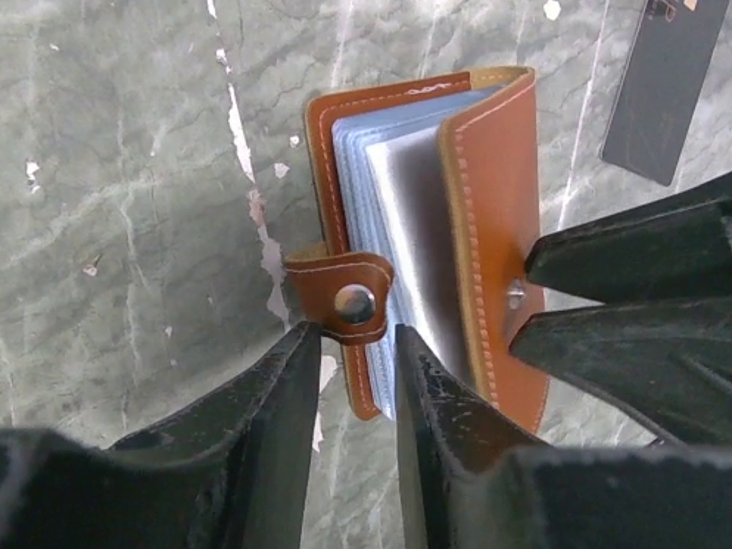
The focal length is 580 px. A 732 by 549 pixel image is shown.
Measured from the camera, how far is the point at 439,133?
0.120 meters

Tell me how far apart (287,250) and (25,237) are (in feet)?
0.212

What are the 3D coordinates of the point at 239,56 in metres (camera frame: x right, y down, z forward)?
(-0.032, -0.055, 0.144)

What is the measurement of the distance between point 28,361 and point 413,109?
11.8 cm

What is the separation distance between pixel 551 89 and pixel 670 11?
0.072 metres

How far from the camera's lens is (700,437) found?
0.133 m

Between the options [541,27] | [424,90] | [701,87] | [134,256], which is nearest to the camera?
[134,256]

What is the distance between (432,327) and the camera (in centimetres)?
15.5

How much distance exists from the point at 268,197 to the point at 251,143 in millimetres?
15

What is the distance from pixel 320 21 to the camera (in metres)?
0.152

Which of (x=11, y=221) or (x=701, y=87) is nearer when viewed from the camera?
(x=11, y=221)

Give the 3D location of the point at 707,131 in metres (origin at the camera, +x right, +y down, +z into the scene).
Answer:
(0.158, -0.066, 0.259)

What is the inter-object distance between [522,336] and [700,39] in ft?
0.606

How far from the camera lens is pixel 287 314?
0.171 meters

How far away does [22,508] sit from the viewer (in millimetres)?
34

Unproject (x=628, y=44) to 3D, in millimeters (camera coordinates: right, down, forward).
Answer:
(101, -88, 217)

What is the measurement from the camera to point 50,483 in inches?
1.43

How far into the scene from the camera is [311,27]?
15.1 cm

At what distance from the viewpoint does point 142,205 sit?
0.466 ft

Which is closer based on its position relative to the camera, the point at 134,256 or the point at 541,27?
the point at 134,256

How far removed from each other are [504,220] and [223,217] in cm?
7.3

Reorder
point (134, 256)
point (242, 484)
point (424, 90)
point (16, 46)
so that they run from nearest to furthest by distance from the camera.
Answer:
point (242, 484), point (16, 46), point (134, 256), point (424, 90)

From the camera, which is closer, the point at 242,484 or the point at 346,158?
the point at 242,484
